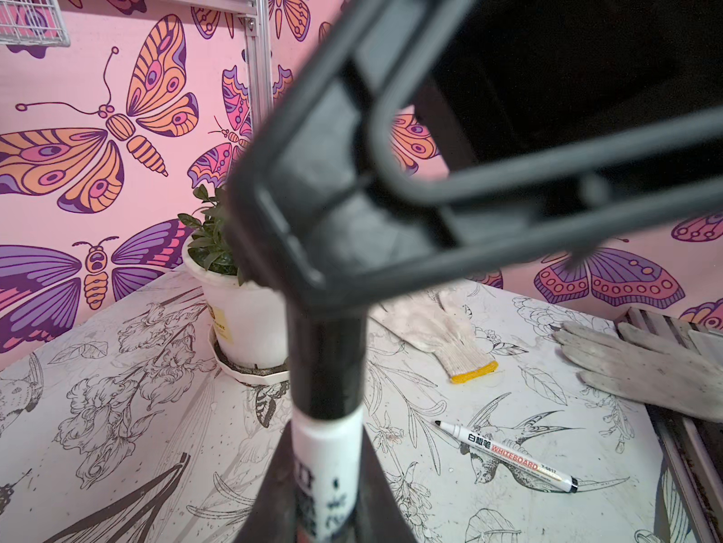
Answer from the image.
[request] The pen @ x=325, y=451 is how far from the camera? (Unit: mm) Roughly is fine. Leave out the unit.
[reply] 61
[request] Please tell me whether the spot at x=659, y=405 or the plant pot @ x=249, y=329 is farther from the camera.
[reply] spot at x=659, y=405
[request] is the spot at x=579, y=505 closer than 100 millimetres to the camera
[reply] No.
